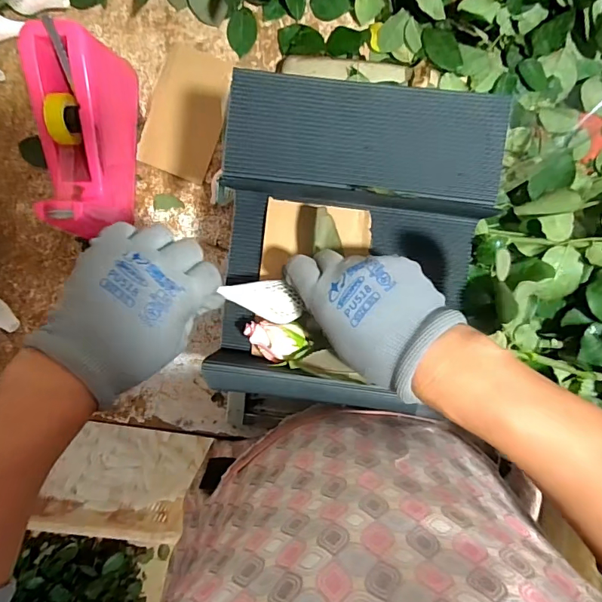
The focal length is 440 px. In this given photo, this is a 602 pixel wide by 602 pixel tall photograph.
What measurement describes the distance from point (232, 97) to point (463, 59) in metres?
0.290

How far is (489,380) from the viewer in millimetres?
271

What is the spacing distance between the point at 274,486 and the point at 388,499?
0.086m

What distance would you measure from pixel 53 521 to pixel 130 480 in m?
0.183

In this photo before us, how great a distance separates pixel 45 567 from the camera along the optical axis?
1.195 meters

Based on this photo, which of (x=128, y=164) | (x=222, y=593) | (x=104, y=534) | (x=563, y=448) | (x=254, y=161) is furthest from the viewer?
(x=104, y=534)

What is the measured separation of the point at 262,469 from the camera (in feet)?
1.139

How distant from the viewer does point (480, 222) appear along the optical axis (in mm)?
377

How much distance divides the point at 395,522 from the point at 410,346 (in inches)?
4.07

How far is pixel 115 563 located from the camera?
1215 mm

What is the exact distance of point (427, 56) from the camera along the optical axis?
47.6 cm

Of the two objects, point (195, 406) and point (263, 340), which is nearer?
point (263, 340)

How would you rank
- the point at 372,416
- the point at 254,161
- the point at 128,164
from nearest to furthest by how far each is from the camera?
the point at 254,161 → the point at 372,416 → the point at 128,164

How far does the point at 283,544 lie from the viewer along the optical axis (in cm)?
23.3

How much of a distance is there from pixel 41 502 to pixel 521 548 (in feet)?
3.646

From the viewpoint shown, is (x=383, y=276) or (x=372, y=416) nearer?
(x=383, y=276)

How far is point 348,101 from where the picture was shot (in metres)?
0.339

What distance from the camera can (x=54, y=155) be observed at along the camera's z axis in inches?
17.10

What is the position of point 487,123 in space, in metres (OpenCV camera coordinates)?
(0.139, -0.133, 0.329)

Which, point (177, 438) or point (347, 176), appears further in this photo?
point (177, 438)

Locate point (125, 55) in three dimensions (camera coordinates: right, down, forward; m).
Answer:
(-0.202, -0.282, 0.497)

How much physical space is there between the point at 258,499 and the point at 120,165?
0.382 meters

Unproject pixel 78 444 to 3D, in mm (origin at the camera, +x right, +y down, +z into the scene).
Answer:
(-557, 359, 1078)
